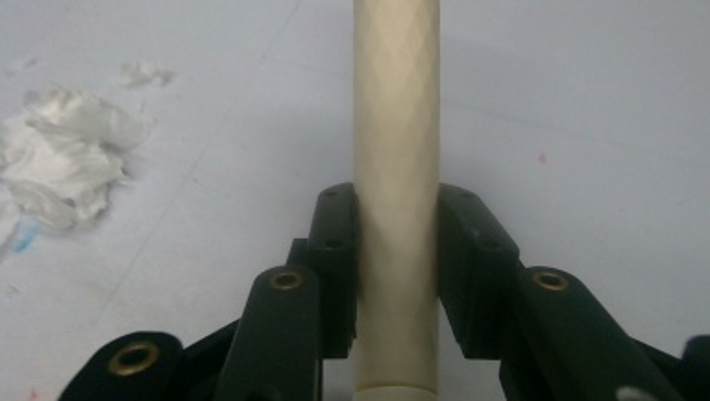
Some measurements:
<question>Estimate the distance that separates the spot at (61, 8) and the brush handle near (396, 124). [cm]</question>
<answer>22.6 cm</answer>
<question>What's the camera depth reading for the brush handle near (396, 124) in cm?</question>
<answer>9.3 cm</answer>
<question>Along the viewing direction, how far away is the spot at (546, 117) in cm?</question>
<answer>17.0 cm</answer>
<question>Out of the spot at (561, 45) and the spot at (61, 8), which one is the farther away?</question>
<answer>The spot at (61, 8)</answer>
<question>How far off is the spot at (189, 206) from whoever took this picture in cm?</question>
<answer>15.9 cm</answer>
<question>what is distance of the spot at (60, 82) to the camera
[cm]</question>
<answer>19.4 cm</answer>
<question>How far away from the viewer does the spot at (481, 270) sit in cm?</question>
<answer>7.5 cm</answer>
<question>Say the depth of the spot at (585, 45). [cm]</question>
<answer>18.8 cm</answer>
